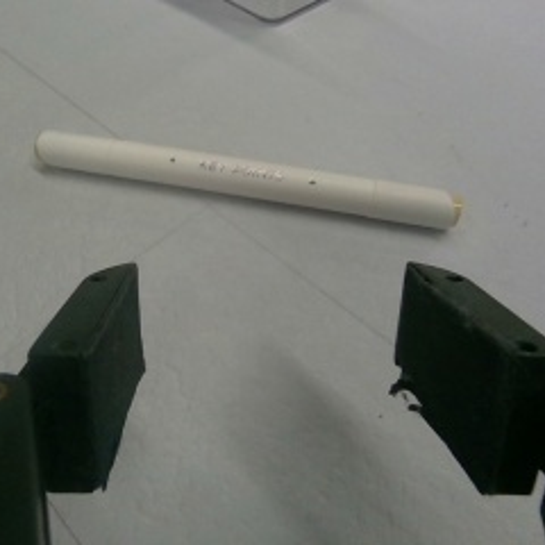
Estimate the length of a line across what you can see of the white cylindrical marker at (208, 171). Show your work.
True size ~ 14.5 cm
Edge pixels: (36, 144), (460, 212)
Size in the image = sqrt((460 - 36)**2 + (212 - 144)**2) = 429 px
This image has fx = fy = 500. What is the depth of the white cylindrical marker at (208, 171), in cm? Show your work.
Depth = focal length * true size / size in the image = 500 * 14.5 / 429 = 16.9 cm
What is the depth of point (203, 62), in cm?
22.2
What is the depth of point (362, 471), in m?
0.12
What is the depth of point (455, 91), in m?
0.21
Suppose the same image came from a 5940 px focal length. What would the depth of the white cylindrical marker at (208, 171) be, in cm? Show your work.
Depth = focal length * true size / size in the image = 5940 * 14.5 / 429 = 200.8 cm
